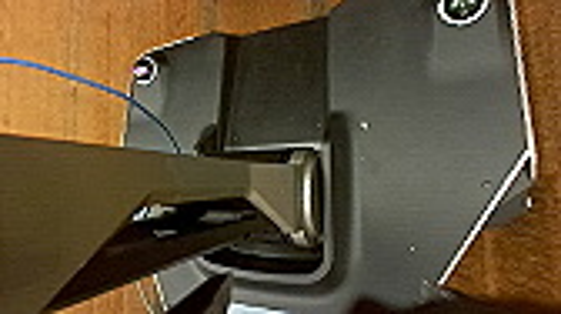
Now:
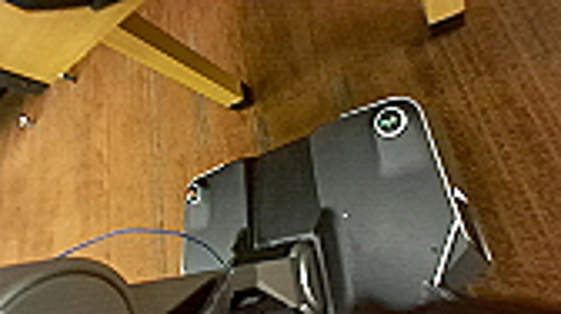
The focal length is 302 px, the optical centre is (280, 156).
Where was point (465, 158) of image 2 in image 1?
hidden
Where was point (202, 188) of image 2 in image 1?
[158, 65]
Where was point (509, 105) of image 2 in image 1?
out of view
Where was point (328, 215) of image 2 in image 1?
[342, 121]
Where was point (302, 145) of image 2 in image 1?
[311, 27]
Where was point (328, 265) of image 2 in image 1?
[334, 185]
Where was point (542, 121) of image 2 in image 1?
out of view
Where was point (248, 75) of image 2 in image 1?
out of view
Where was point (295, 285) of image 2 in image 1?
[295, 204]
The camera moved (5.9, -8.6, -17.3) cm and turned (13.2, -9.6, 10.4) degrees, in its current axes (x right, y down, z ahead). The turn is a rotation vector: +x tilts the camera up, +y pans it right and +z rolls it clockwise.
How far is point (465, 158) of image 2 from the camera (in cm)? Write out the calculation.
Match in image 1: hidden, so can't triangulate
Depth ≈ 71.0 cm
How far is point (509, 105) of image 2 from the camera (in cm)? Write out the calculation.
Match in image 1: out of view, so can't triangulate
Depth ≈ 68.1 cm
